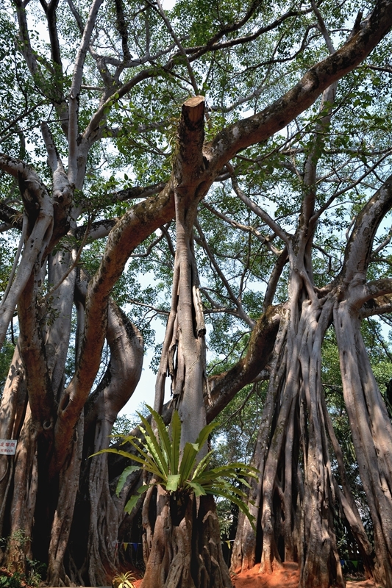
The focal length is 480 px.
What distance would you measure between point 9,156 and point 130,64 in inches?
174

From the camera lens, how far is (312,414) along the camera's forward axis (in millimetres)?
5531

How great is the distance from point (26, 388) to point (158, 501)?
3.56m

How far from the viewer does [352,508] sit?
504cm

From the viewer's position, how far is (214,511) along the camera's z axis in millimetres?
3500

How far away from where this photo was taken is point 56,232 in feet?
20.4

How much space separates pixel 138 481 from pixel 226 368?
186 inches

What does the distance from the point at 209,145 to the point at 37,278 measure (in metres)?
2.53

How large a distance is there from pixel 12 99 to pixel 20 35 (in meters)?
1.72

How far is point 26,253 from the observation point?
5168mm

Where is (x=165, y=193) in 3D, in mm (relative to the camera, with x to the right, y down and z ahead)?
(-293, -975, 4629)

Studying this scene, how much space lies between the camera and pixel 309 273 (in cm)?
719

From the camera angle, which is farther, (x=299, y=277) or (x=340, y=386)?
(x=340, y=386)

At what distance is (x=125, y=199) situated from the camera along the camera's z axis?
313 inches

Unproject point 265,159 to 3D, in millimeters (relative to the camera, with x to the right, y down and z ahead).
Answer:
(797, -1557, 5496)

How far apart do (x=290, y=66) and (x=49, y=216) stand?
634 cm

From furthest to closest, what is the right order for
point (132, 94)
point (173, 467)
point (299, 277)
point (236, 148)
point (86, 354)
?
1. point (132, 94)
2. point (299, 277)
3. point (86, 354)
4. point (236, 148)
5. point (173, 467)

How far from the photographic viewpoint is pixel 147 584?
319 cm

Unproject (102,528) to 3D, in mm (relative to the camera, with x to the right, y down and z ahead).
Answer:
(-1340, 3361, 6836)

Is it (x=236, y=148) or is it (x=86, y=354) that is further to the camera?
(x=86, y=354)

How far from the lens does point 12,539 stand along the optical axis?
561 cm

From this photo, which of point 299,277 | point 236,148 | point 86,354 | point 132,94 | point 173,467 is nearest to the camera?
point 173,467
